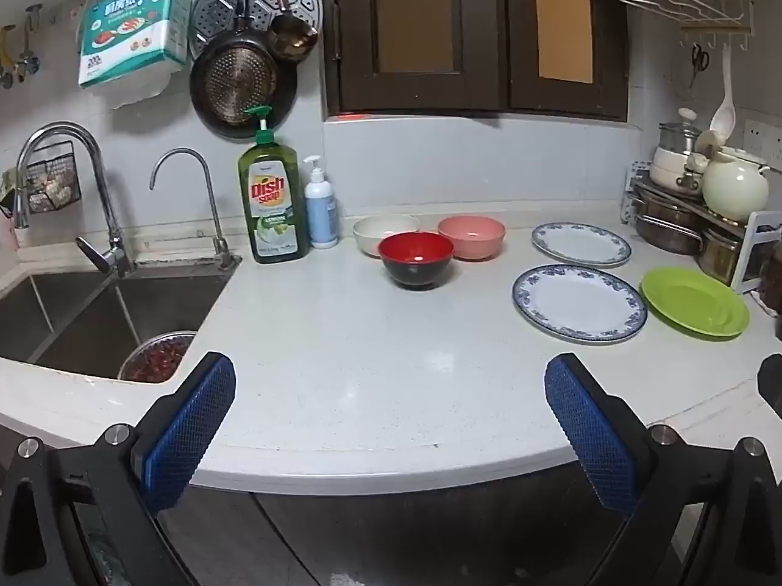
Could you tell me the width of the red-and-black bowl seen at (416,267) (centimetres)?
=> 10.2 centimetres
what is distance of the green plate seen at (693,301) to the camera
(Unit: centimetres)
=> 47.8 centimetres
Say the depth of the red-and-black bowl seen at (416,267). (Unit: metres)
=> 0.537 metres
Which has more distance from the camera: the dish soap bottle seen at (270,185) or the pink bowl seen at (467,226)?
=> the pink bowl
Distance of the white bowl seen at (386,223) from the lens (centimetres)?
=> 75.9 centimetres
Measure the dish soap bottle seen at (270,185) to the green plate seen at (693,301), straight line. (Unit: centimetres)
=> 77.0 centimetres
